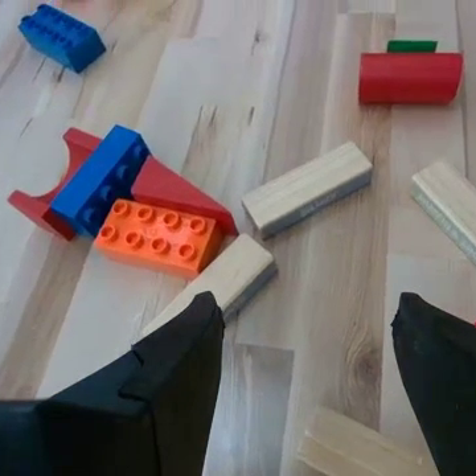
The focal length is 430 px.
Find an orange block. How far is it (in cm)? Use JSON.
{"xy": [159, 238], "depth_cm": 23.3}
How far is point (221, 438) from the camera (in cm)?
20.4
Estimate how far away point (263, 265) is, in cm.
22.6
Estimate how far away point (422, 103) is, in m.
0.278
